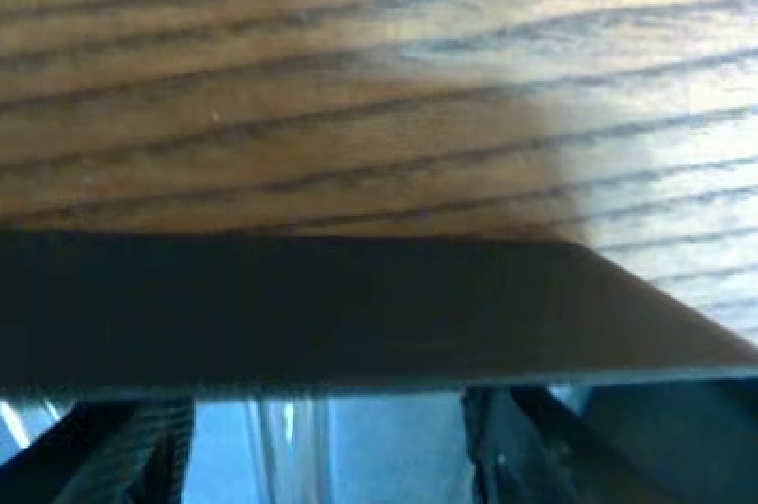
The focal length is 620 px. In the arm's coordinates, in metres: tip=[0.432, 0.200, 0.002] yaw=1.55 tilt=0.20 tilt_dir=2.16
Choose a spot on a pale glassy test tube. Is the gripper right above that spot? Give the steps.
Pale glassy test tube: pixel (290, 446)
Where the gripper would land: (316, 326)
Gap right in the image ≈ -0.004 m
Gap up in the image ≈ -0.028 m
Image right, in the arm's axes = (cos(yaw), sin(yaw)) = (cos(1.55), sin(1.55)) = (0.021, 1.000)
Image up, in the arm's axes = (-sin(yaw), cos(yaw)) = (-1.000, 0.021)
Move = gap right * image right + gap up * image up = -0.004 * (0.021, 1.000) + (-0.028) * (-1.000, 0.021) = (0.028, -0.005) m
New position = tip + move = (0.432, 0.200) + (0.028, -0.005) = (0.460, 0.195) m
Length of the move = sqrt(0.028^2 + (-0.005)^2) = 0.028 m
Lined up (within 0.02 m)? 0.028 >= 0.02, so no
